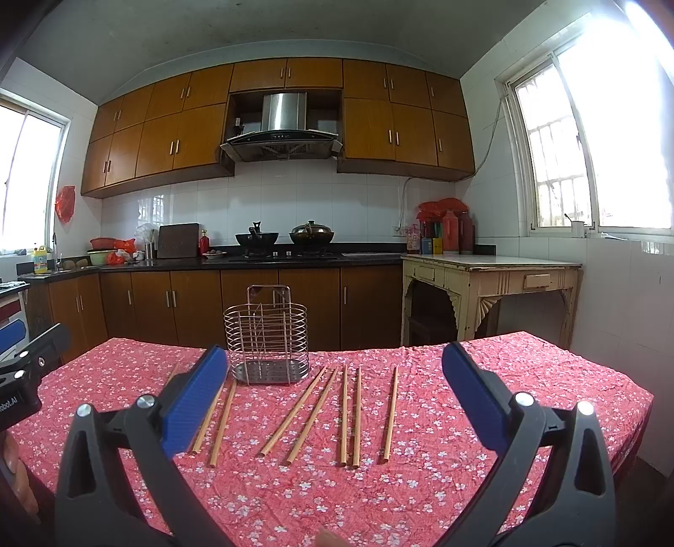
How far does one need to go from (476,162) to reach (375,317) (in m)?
1.506

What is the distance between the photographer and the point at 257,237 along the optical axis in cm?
162.6

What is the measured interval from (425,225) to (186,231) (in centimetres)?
200.7

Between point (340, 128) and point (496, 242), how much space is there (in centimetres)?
145.7

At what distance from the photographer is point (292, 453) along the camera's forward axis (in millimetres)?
247

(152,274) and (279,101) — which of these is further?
(279,101)

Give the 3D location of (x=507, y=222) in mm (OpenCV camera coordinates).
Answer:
(1197, -366, 1501)

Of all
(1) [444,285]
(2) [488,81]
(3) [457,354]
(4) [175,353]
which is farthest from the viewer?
(2) [488,81]

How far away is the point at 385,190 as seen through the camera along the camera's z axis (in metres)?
2.099

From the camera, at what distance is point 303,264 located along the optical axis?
153.5 cm

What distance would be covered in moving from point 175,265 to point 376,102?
1.862 m

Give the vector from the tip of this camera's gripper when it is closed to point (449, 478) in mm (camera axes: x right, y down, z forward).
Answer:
(121, 185, 66)

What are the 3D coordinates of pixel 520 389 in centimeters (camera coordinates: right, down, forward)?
(32.8, 20.5, 34.0)

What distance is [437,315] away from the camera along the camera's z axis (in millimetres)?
1396

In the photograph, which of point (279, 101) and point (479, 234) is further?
point (479, 234)

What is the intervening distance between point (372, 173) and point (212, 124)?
1.362 metres

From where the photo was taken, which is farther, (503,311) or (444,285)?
(503,311)

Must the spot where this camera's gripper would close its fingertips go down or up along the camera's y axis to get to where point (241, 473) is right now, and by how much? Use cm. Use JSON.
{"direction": "down", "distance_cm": 18.2}

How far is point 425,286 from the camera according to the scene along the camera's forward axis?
62.46 inches

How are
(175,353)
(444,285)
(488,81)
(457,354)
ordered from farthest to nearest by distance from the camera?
(488,81) → (444,285) → (175,353) → (457,354)

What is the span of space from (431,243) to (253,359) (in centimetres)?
181.5

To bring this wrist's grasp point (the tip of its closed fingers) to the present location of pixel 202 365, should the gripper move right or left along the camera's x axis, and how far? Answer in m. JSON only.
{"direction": "left", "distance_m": 0.055}

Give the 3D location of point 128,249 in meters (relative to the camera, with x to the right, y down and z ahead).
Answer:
(-1.870, -0.224, 1.769)

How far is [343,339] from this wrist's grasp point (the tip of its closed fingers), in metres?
1.544

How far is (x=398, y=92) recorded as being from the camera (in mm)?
1655

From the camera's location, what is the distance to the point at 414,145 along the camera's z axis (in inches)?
67.72

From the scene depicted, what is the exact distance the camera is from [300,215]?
80.54 inches
